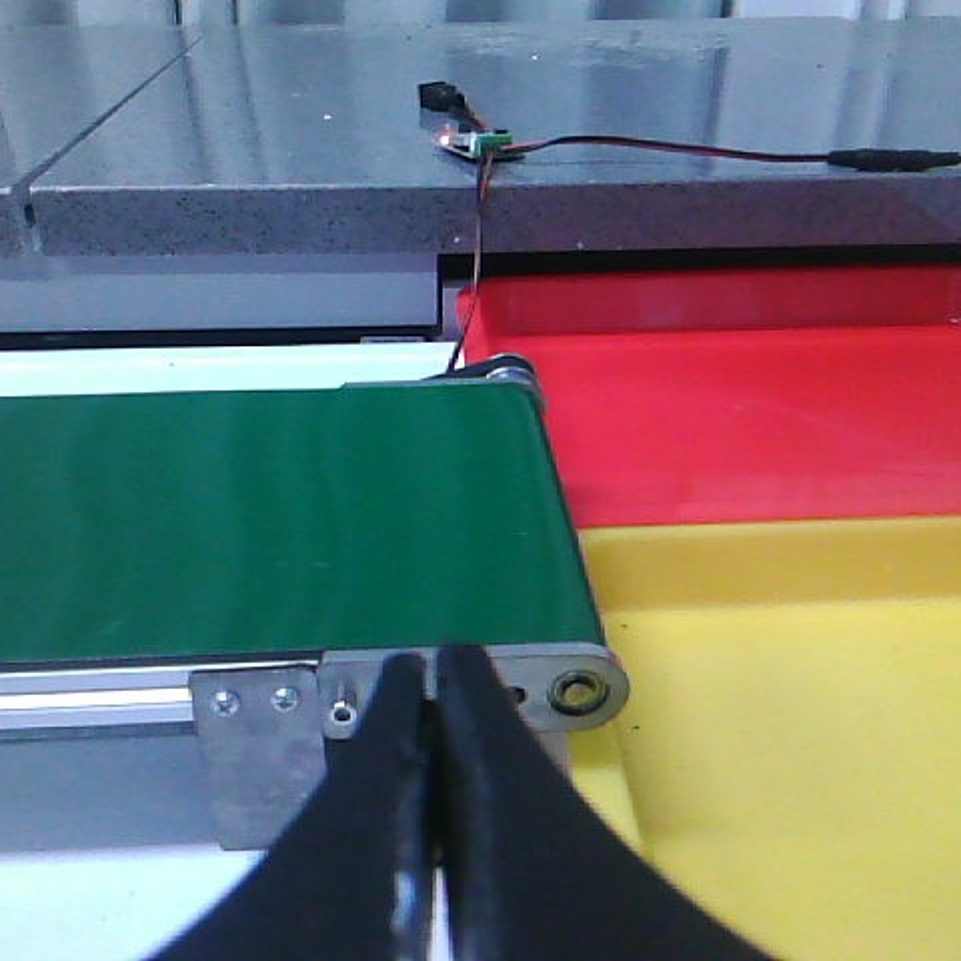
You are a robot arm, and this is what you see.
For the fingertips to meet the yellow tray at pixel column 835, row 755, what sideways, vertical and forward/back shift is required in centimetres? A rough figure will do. 13 right, then 13 down, then 16 forward
